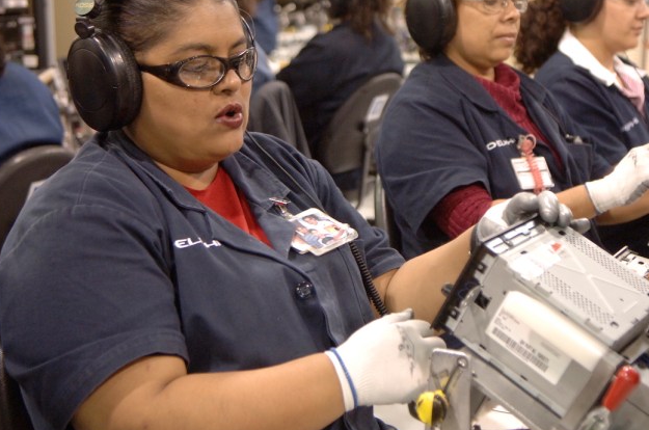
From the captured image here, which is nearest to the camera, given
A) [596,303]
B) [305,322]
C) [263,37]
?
[596,303]

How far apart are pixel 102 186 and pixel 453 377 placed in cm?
51

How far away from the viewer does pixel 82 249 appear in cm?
114

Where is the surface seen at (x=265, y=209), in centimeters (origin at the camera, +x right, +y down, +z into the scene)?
(-9, -1, 141)

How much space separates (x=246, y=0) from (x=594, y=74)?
1.89m

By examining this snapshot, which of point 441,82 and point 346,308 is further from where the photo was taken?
point 441,82

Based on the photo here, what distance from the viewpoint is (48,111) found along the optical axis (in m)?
2.65

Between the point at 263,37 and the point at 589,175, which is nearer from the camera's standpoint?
the point at 589,175

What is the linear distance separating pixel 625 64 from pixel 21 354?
2.21 metres

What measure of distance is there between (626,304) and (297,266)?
18.3 inches

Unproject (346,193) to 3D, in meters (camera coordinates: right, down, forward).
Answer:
(0.09, -0.09, 3.76)

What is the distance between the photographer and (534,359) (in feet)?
3.33

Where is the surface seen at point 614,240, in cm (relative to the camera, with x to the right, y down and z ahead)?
(79, 7, 251)

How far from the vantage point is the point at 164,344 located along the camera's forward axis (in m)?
1.13

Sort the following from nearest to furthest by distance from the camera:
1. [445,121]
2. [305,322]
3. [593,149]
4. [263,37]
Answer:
[305,322] → [445,121] → [593,149] → [263,37]

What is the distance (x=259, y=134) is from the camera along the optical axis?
62.3 inches

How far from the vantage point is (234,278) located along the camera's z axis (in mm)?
1250

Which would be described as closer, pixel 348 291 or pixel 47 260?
pixel 47 260

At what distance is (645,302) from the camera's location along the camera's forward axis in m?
1.08

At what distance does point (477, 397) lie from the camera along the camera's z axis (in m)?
1.09

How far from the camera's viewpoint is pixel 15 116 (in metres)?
2.55

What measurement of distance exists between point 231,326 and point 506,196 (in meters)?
1.00

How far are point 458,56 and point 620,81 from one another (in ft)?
2.57
